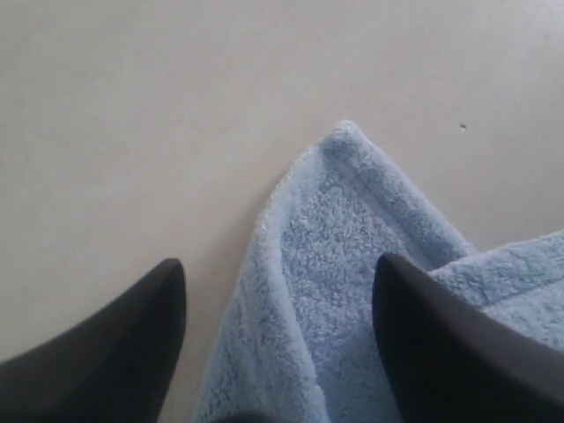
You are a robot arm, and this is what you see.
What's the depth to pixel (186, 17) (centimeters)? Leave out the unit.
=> 21.1
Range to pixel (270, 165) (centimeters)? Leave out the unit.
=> 19.5
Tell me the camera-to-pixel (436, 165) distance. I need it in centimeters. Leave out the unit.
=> 20.2
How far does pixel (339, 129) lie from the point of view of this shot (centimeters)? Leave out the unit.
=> 19.8
